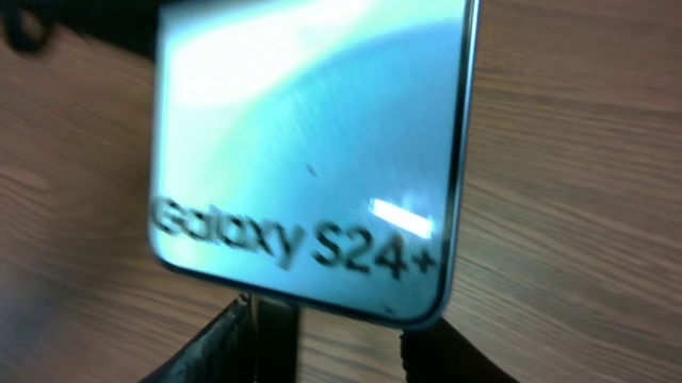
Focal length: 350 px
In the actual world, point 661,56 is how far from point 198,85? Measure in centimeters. Approx. 41.8 centimeters.
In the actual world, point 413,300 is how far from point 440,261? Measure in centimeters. Approx. 0.9 centimeters.
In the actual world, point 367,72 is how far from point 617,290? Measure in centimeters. Approx. 28.6 centimeters.
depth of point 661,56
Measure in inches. Approx. 12.4 inches.
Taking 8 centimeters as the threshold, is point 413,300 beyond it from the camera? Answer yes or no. No.
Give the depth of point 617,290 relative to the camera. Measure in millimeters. Approx. 248 millimeters.
